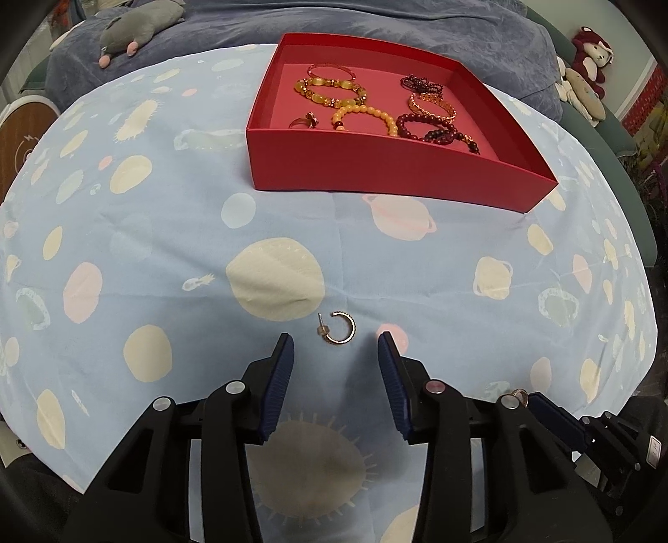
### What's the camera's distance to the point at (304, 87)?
210mm

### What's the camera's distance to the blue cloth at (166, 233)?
139mm

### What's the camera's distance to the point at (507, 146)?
200mm

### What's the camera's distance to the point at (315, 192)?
163mm

